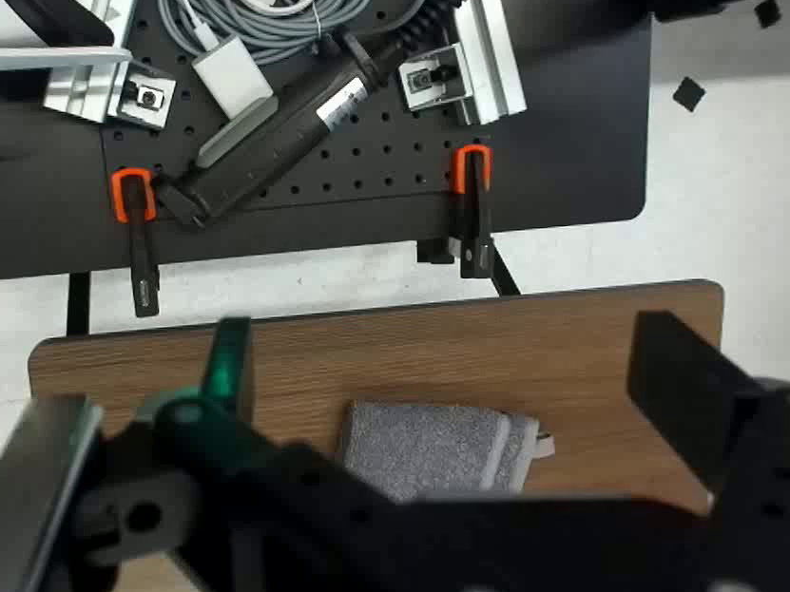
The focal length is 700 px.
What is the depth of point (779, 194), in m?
1.481
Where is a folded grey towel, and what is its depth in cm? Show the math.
Position in the image: (433, 443)
Opposite edges: (339, 447), (539, 458)
Span in pixels = √((539 − 339)² + (458 − 447)²) = 200 px
Real span ≈ 18.8 cm
Depth = focal length × real span ÷ span in pixels = 700 × 18.8 ÷ 200 = 65.8 cm
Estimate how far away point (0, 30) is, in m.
0.416
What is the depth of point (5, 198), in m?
0.514
